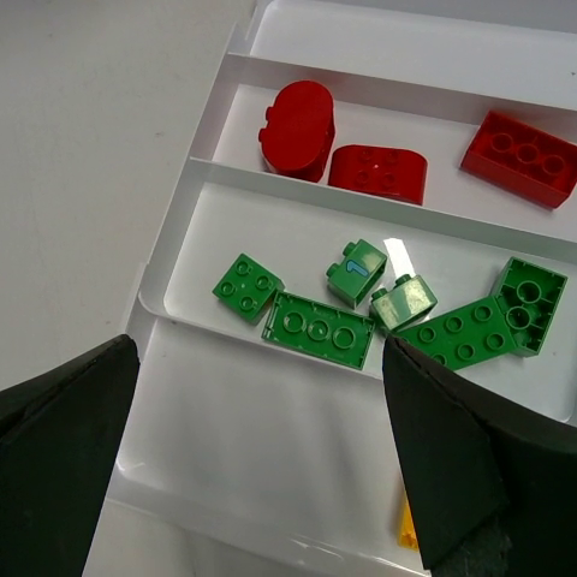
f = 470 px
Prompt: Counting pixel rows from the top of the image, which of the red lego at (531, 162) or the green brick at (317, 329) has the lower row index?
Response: The red lego.

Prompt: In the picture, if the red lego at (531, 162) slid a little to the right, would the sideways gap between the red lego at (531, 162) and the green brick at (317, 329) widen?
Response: Yes.

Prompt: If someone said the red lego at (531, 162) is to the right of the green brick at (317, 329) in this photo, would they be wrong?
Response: No.

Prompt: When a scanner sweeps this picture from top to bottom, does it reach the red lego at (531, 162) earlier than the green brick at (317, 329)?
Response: Yes.

